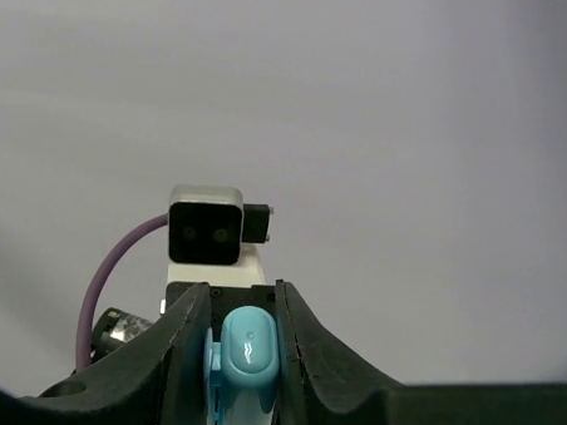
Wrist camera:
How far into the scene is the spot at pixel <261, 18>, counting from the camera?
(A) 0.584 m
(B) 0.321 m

A

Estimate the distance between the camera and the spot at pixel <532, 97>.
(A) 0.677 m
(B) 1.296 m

A

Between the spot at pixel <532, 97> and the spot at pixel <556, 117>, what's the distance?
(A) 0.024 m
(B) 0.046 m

B

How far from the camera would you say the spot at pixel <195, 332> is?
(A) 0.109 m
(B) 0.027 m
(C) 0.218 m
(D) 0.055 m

A

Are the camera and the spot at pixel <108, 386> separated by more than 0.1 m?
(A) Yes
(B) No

B

